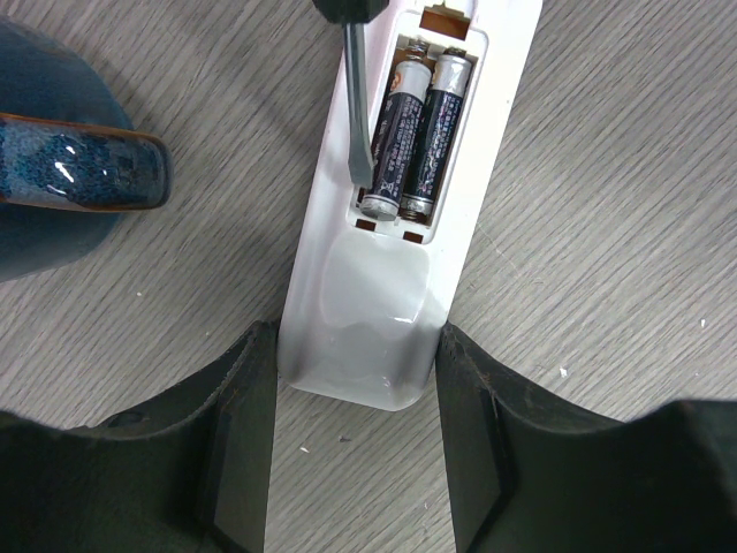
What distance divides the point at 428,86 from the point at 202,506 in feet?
0.36

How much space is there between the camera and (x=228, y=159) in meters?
0.14

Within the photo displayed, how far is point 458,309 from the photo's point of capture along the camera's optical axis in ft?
0.49

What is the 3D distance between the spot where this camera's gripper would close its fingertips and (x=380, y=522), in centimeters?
7.4

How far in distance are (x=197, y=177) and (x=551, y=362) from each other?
13.1cm

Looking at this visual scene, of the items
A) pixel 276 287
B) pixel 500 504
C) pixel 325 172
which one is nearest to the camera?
pixel 500 504

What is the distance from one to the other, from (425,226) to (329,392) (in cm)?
5.9

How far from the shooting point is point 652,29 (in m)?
0.13

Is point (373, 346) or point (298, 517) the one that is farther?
point (298, 517)

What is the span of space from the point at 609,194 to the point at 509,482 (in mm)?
105

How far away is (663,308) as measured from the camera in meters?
0.15

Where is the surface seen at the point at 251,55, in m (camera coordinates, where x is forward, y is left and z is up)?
(0.134, 0.035, 0.067)

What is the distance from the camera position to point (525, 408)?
0.08m

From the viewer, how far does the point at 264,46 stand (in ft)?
0.44

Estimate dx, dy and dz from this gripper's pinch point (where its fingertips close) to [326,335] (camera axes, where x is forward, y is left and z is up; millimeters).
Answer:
(-13, 10, 1)

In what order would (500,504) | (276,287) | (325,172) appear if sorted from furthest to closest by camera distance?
(276,287) > (325,172) > (500,504)

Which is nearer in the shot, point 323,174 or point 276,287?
point 323,174

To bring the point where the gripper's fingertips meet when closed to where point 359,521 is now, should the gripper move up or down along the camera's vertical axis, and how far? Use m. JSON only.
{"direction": "down", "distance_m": 0.071}

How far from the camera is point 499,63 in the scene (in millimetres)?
121

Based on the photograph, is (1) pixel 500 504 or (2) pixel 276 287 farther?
(2) pixel 276 287

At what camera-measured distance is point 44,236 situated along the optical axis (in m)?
0.10

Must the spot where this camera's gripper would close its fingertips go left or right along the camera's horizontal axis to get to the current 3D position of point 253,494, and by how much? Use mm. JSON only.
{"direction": "left", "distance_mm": 24}

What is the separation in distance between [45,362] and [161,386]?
4.0 cm

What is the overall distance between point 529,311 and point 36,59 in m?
0.15

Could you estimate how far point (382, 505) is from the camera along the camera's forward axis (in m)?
0.17

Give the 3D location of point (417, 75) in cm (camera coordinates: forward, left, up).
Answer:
(11.9, -1.3, 5.4)

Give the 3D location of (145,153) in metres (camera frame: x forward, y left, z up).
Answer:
(0.082, 0.041, 0.023)
